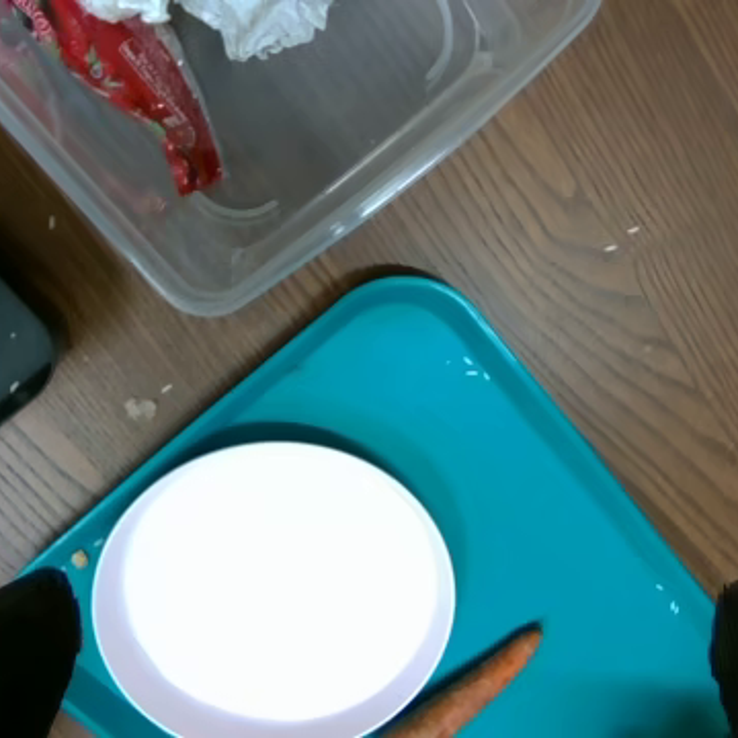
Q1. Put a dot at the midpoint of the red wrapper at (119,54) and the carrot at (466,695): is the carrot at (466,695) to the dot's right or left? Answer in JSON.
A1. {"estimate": "right"}

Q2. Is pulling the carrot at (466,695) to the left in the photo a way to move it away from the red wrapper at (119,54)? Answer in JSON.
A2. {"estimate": "no"}

